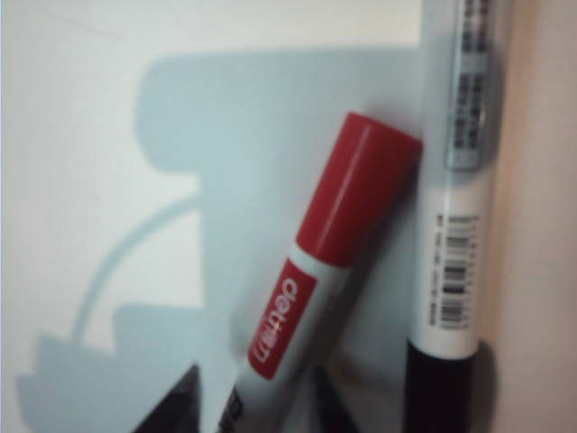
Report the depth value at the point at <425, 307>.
Roughly 3.4 in.
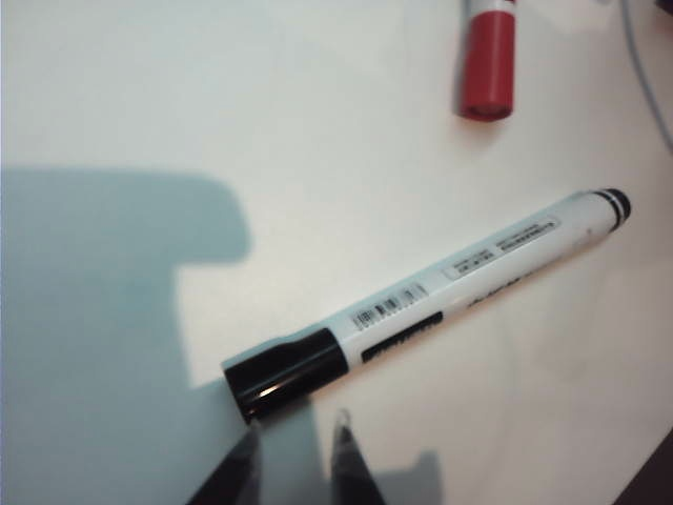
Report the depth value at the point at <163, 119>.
Roughly 5.3 in.
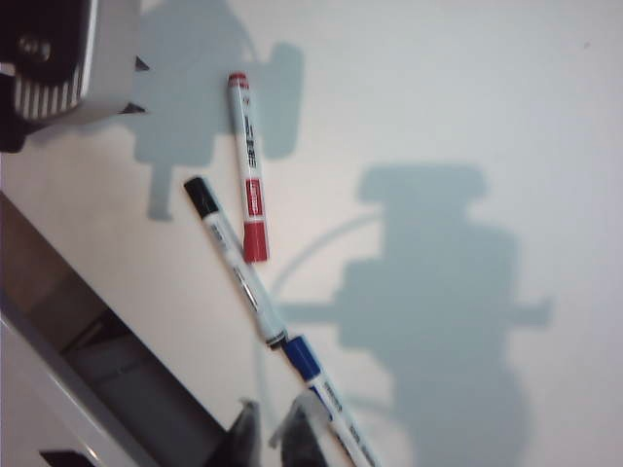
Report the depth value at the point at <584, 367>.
Roughly 12.7 in.
